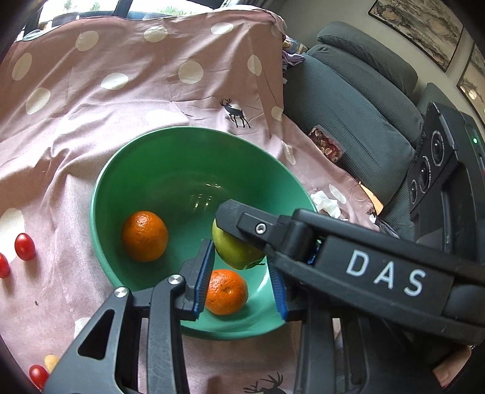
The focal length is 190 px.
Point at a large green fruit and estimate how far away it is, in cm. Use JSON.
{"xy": [238, 253], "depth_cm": 10.4}
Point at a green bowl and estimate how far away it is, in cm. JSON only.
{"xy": [174, 173], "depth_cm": 20.9}
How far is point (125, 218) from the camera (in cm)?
14.8
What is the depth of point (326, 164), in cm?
52.3
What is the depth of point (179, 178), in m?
0.214
